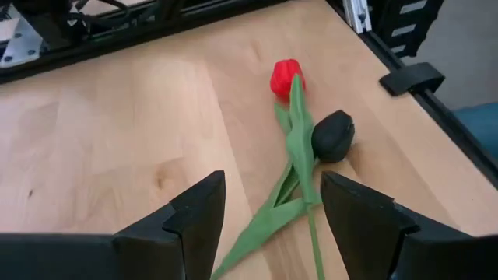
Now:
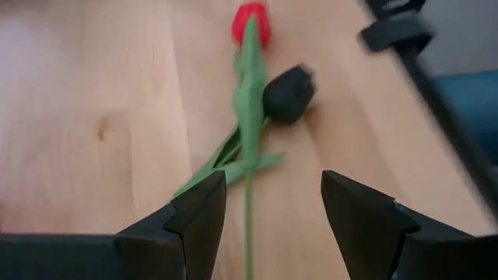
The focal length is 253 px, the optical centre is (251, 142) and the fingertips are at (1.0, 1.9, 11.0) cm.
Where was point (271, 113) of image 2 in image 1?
[320, 153]
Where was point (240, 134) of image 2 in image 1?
[296, 172]
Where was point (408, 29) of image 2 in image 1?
[424, 74]
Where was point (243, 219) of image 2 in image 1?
[312, 256]
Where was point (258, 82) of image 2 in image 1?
[308, 124]
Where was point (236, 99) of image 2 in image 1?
[288, 141]
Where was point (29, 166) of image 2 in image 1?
[95, 215]
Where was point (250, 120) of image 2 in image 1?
[305, 157]
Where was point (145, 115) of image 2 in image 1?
[200, 162]
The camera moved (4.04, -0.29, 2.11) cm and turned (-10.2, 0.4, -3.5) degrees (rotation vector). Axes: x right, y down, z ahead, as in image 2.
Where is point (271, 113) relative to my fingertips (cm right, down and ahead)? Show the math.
Match in image 1: (320, 153)
Lens distortion: small
With the camera's turn undone = (320, 153) rotated by (10.2, -0.4, 3.5) degrees = (319, 112)
Parallax in x = 319 - 271 = 48 px
Pixels from centre = 319 - 251 = 68 px
Depth = (focal length × move right - pixels from centre × move ahead) / parallax = (253 × 4.04 - 68 × 2.11) / 48 = (1022.12 - 143.48) / 48 = 878.64 / 48 = 18.3 cm
Right of the camera = (x - centre x) × depth / focal length = (271 - 251) × 18.3 / 253 = 1.4 cm
Down from the camera = (y - centre y) × depth / focal length = (113 - 142) × 18.3 / 253 = -2.1 cm
Offset = (right, down, depth) - fingertips = (1.4, -2.1, 18.3) - (1.0, 1.9, 11.0) = (0.4, -4.0, 7.3) cm
Would the fingertips close on that exact spot? no
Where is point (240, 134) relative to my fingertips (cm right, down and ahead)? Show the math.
Match in image 1: (296, 172)
Lens distortion: small
With the camera's turn undone = (296, 172) rotated by (10.2, -0.4, 3.5) degrees = (293, 129)
Parallax in x = 293 - 240 = 53 px
Pixels from centre = 293 - 251 = 42 px
Depth = (focal length × move right - pixels from centre × move ahead) / parallax = (253 × 4.04 - 42 × 2.11) / 53 = (1022.12 - 88.62) / 53 = 933.5 / 53 = 17.6 cm
Right of the camera = (x - centre x) × depth / focal length = (240 - 251) × 17.6 / 253 = -0.8 cm
Down from the camera = (y - centre y) × depth / focal length = (134 - 142) × 17.6 / 253 = -0.6 cm
Offset = (right, down, depth) - fingertips = (-0.8, -0.6, 17.6) - (1.0, 1.9, 11.0) = (-1.8, -2.5, 6.6) cm
Would the fingertips close on that exact spot? no
